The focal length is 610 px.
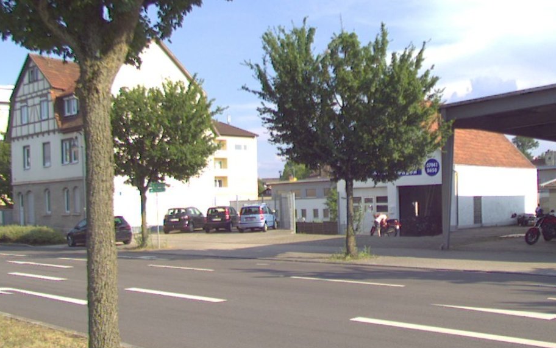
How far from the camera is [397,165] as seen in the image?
18.9 metres

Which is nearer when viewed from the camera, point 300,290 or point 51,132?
point 300,290

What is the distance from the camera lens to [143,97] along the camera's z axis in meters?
26.5

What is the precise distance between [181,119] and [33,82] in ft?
69.4

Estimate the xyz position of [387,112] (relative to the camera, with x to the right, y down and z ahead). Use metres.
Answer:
(3.13, -1.71, 17.23)

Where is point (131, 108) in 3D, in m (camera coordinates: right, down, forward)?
(-5.94, -2.59, 25.82)

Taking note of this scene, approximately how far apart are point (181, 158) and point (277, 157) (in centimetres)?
561

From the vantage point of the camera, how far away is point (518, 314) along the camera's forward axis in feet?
27.1

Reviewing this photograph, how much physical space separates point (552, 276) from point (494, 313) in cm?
559

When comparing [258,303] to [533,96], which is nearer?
[258,303]

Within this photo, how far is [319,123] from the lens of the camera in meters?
19.0

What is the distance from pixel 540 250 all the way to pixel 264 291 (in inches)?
447

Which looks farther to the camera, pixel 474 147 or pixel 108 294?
pixel 474 147

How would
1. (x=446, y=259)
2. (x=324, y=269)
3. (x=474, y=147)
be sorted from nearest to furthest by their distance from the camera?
(x=324, y=269)
(x=446, y=259)
(x=474, y=147)

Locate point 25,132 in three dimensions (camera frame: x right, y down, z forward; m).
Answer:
(-17.00, -2.70, 43.08)

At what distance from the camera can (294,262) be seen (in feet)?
63.1

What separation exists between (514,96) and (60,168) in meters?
29.6

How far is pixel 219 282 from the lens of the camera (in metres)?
13.7

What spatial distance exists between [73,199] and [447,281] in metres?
30.8

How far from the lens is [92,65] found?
4418mm

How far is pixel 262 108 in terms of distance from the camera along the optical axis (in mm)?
20834

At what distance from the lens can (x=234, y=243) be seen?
29616 mm

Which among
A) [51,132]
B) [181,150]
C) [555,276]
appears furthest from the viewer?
[51,132]
